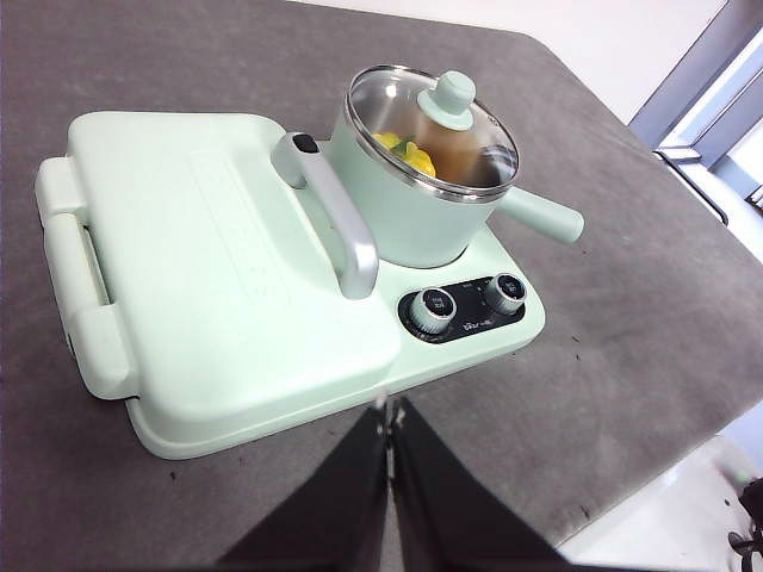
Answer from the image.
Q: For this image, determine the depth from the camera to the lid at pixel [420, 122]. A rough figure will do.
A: The lid at pixel [420, 122] sits about 431 millimetres away.
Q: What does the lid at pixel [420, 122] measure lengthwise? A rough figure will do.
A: Maybe 152 millimetres.
